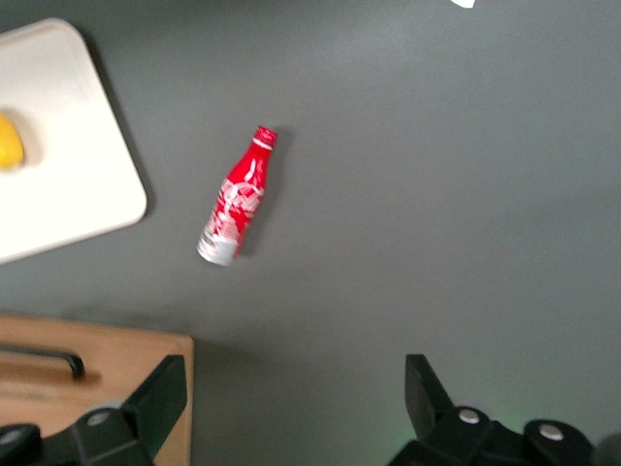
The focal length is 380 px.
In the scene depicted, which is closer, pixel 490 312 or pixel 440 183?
pixel 440 183

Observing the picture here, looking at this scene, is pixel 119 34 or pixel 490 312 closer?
pixel 119 34

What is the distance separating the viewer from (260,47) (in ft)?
1.565

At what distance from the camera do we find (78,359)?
45.7 centimetres

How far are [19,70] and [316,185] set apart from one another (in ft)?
1.363

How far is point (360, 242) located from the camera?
53.7cm

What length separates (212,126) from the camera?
501 mm

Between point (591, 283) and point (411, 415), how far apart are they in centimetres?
56.7

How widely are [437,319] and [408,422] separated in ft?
0.617

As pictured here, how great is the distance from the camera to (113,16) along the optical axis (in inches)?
18.48

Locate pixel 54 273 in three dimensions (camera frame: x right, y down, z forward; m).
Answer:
(-0.388, 0.060, 0.553)

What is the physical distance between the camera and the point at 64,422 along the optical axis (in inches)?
16.47

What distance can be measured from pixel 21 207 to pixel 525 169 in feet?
2.325

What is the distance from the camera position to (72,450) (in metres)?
0.088

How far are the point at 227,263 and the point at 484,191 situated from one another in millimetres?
379

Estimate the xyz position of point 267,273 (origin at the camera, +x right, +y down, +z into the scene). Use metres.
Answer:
(-0.070, 0.058, 0.550)

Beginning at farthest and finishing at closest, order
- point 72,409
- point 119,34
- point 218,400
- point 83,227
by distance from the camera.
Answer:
point 218,400 > point 83,227 > point 119,34 > point 72,409

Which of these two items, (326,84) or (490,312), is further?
(490,312)

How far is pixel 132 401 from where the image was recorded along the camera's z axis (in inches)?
4.26

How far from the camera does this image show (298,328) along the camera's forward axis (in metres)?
0.570

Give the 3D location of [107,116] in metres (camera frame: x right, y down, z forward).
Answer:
(-0.278, -0.157, 0.495)

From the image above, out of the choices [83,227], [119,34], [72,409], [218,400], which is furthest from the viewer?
[218,400]

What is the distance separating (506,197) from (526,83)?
0.496 feet
